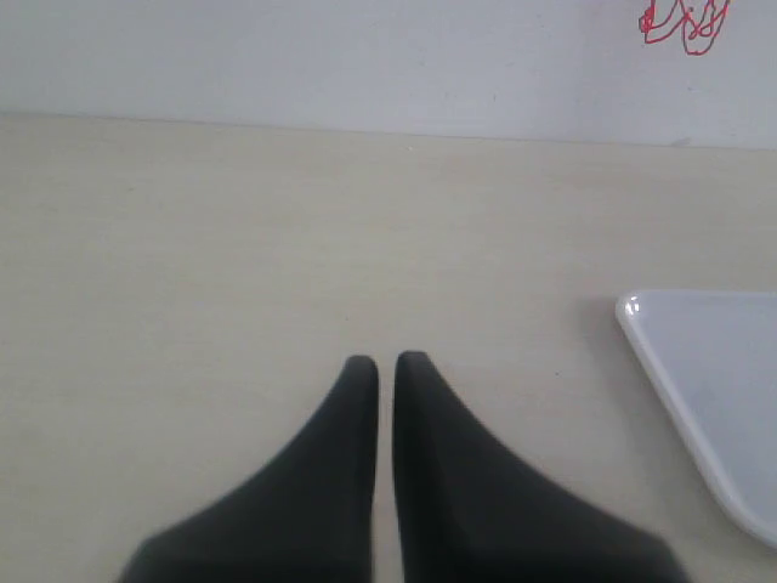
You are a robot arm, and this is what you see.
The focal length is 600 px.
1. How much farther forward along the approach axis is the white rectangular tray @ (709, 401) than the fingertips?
That'd be 21.1cm.
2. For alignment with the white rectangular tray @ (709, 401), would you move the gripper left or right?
Right.
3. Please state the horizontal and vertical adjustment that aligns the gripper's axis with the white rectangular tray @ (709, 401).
You'd move 19.3cm right and 13.3cm down.
